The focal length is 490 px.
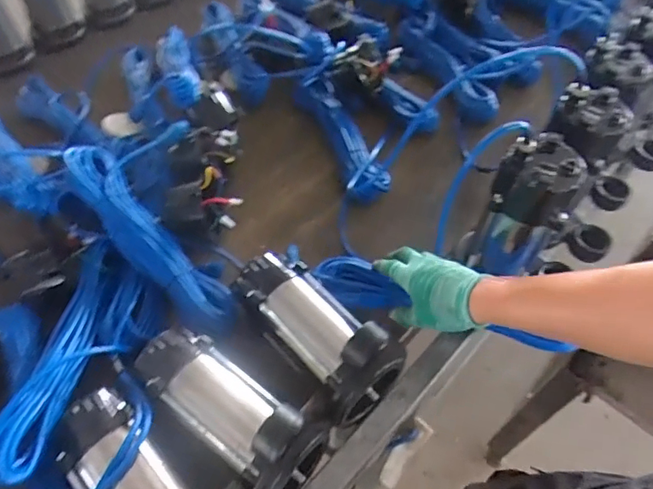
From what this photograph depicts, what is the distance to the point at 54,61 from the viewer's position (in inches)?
43.36

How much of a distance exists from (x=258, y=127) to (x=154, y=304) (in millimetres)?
456

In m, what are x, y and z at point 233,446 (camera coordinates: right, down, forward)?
(-0.101, 0.219, 0.529)

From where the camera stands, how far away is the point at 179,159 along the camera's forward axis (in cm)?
81.1

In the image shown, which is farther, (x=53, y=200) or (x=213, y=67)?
(x=213, y=67)

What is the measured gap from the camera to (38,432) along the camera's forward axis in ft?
1.72

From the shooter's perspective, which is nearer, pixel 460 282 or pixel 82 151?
pixel 460 282

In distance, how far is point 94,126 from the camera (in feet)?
2.90

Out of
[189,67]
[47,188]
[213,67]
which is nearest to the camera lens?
[47,188]

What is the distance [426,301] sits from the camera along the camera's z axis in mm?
565

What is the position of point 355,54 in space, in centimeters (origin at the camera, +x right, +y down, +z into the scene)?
(5.4, -34.6, 88.6)

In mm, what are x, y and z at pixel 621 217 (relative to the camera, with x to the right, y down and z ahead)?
(491, -45, 811)

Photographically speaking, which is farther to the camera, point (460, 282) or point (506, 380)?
point (506, 380)

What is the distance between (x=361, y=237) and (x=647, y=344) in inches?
19.37

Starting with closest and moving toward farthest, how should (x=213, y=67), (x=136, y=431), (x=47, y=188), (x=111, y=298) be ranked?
(x=136, y=431) < (x=111, y=298) < (x=47, y=188) < (x=213, y=67)

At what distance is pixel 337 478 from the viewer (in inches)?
22.68

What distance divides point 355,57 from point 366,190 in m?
0.27

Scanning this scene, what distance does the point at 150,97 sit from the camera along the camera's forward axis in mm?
842

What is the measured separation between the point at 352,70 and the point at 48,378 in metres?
0.70

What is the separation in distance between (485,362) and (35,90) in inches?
49.75

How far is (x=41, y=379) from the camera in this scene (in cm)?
54.8

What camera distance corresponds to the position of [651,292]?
401mm

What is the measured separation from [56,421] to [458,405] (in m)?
1.09
